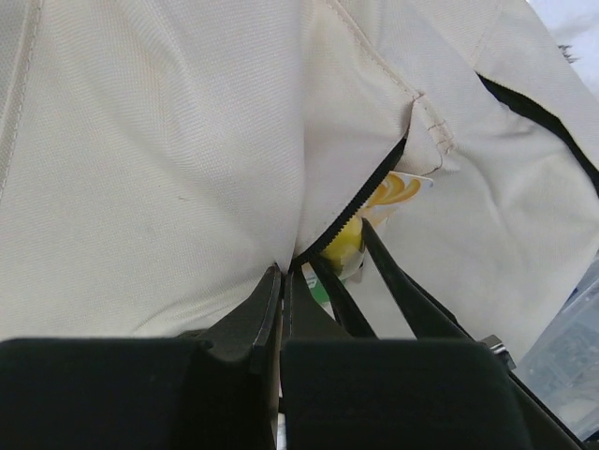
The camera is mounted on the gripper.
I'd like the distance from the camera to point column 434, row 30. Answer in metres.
About 0.163 m.
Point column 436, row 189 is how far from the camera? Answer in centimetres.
Its depth is about 21.6 cm.
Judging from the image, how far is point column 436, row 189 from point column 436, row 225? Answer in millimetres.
Just about 26 mm.
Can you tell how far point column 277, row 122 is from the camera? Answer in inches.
Its depth is about 5.5 in.
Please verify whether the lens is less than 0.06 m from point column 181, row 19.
no
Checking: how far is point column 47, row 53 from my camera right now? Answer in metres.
Around 0.155 m.
